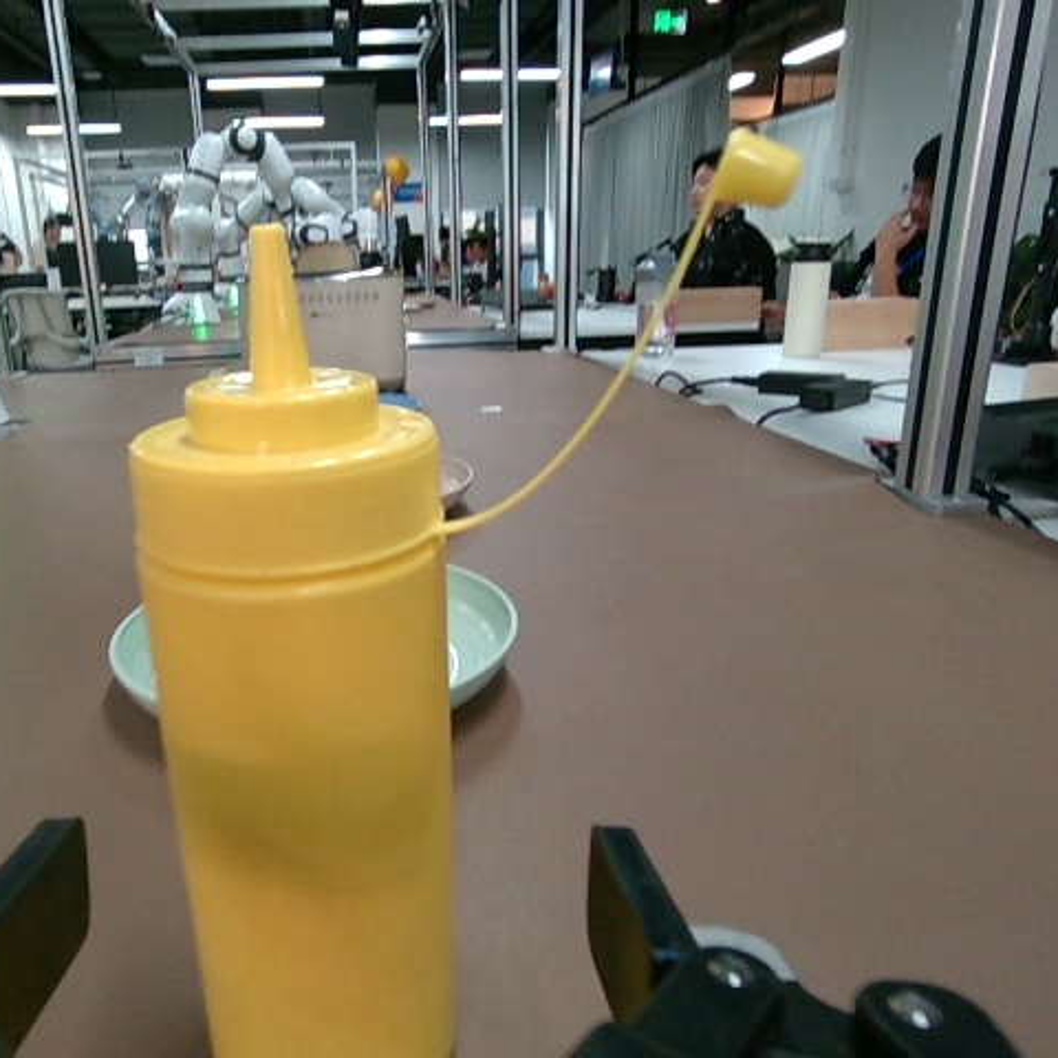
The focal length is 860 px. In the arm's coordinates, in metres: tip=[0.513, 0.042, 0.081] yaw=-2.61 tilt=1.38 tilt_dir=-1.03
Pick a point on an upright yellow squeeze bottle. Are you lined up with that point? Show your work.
Upright yellow squeeze bottle: at (298, 662)
Going straight down, the gripper lands at: (345, 843)
Offset right in the picture: about -0.006 m
Offset up in the picture: about 0.001 m
Picture right, in the arm's axes = (cos(yaw), sin(yaw)) = (cos(-2.61), sin(-2.61)) = (-0.862, -0.507)
Picture up, in the arm's axes = (-sin(yaw), cos(yaw)) = (0.507, -0.862)
Move = offset right * picture right + offset up * picture up = -0.006 * (-0.862, -0.507) + 0.001 * (0.507, -0.862) = (0.006, 0.002) m
New position = tip + move = (0.513, 0.042) + (0.006, 0.002) = (0.519, 0.044) m
Length of the move = sqrt(0.006^2 + 0.002^2) = 0.006 m
Lined up (within 0.02 m)? 0.006 < 0.02, so yes
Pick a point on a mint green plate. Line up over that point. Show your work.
Mint green plate: at (481, 633)
Going straight down, the gripper lands at: (345, 843)
Offset right in the picture: about 0.049 m
Offset up in the picture: about 0.260 m
Picture right, in the arm's axes = (cos(yaw), sin(yaw)) = (cos(-2.61), sin(-2.61)) = (-0.862, -0.507)
Picture up, in the arm's axes = (-sin(yaw), cos(yaw)) = (0.507, -0.862)
Move = offset right * picture right + offset up * picture up = 0.049 * (-0.862, -0.507) + 0.260 * (0.507, -0.862) = (0.090, -0.249) m
New position = tip + move = (0.513, 0.042) + (0.090, -0.249) = (0.603, -0.207) m
Length of the move = sqrt(0.090^2 + (-0.249)^2) = 0.265 m
Lined up to begin with (within 0.02 m)? 0.265 >= 0.02, so no
